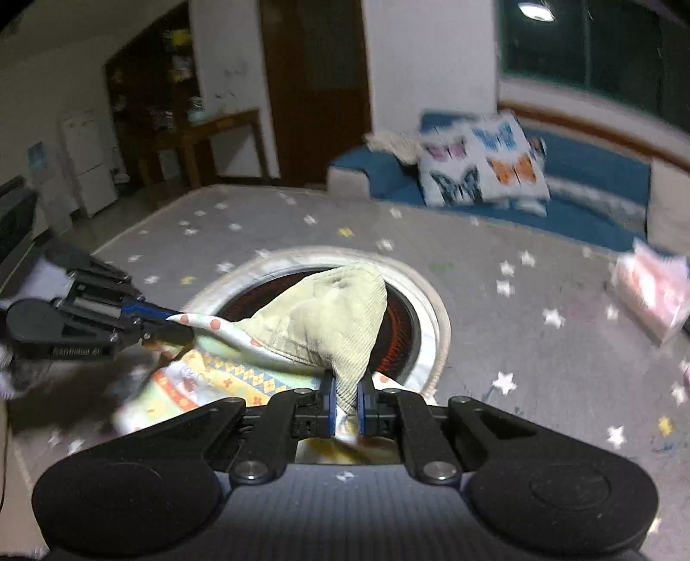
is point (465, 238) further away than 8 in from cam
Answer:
yep
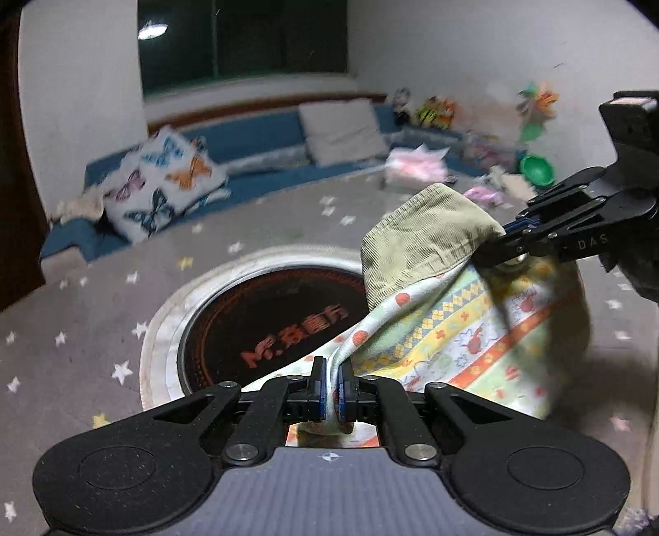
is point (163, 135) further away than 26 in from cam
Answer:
yep
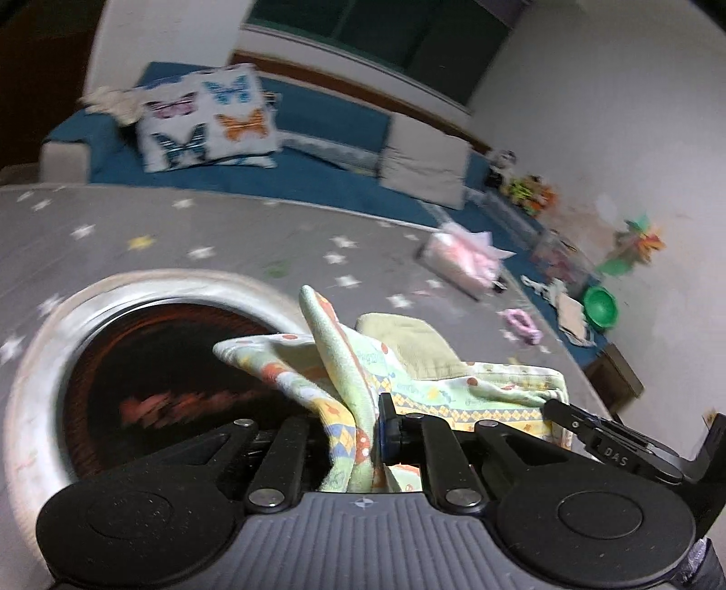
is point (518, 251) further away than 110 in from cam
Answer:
nope
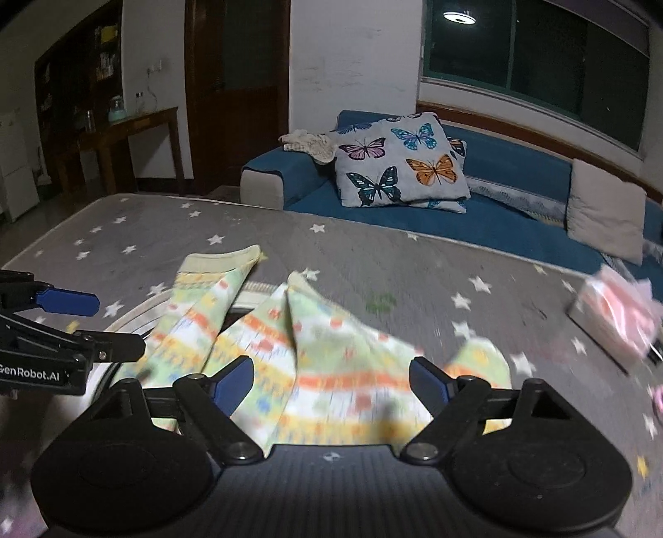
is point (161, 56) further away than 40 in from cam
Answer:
yep
